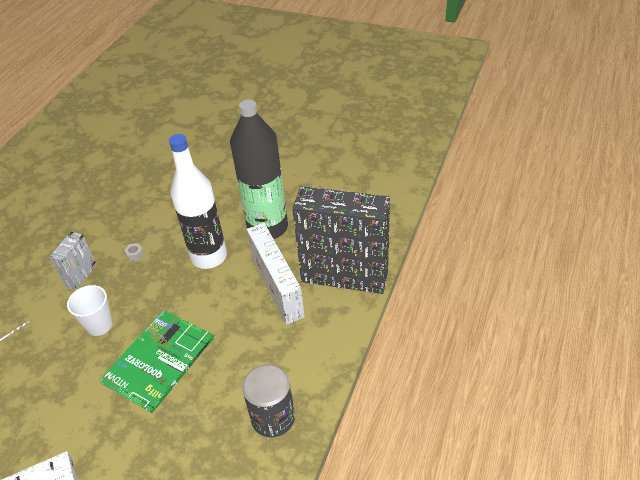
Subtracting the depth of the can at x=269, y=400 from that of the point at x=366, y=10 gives 9.1 feet.
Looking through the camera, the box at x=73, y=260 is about 4.2 feet away.
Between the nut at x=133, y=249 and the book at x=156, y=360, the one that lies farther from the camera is the nut.
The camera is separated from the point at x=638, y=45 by 11.2 feet.
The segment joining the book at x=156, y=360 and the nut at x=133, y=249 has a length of 1.0 feet.
